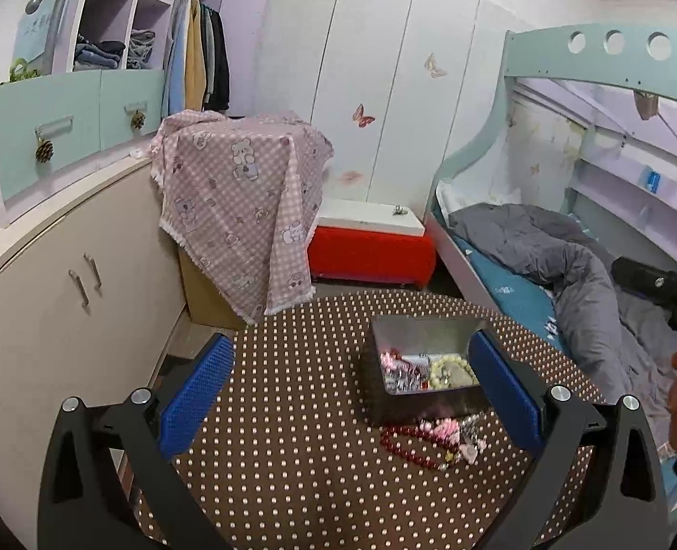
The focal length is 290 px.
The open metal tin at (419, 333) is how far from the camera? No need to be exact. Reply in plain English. About 12 in from the camera.
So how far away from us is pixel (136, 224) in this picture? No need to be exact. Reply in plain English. Around 28 in.
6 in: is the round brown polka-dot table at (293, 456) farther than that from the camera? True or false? true
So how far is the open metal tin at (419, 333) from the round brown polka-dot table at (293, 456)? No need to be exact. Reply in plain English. About 7 in, straight-line.
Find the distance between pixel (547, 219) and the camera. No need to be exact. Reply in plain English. The depth is 52 in.
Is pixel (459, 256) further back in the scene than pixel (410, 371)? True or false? true
